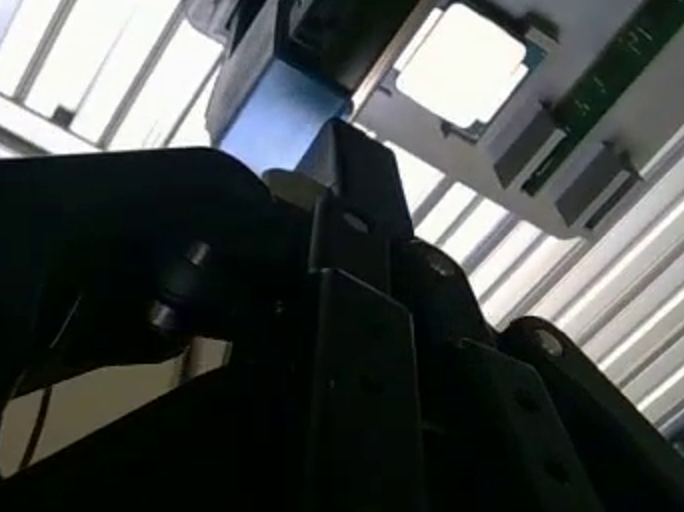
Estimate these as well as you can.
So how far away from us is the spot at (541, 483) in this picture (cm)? 8.1cm
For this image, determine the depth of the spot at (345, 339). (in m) 0.089m
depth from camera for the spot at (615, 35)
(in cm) 31.4cm
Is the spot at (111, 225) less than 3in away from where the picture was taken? No
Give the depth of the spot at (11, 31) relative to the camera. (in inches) 12.2in
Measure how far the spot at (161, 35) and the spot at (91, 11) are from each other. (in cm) 2.9cm
